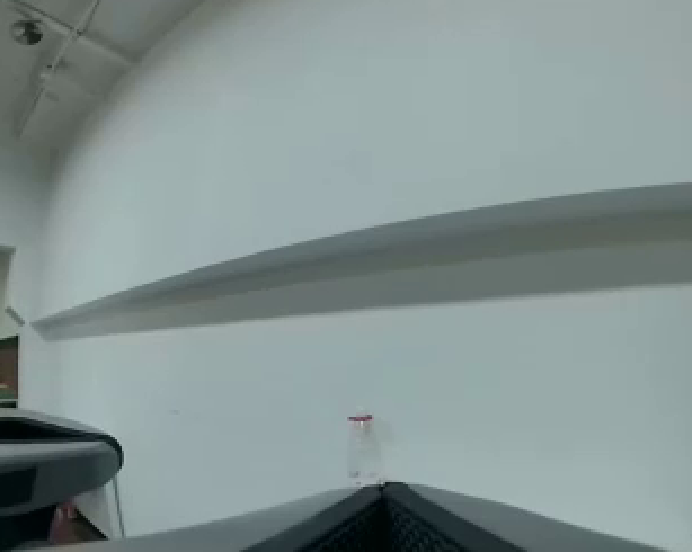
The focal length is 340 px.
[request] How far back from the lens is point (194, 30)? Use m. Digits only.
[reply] 1.546
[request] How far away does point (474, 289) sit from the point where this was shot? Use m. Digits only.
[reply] 0.711
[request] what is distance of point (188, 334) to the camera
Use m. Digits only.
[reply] 1.241
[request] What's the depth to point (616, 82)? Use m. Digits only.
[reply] 0.505
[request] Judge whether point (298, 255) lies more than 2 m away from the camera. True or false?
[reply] false
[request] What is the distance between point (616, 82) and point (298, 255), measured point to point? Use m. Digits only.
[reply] 0.823
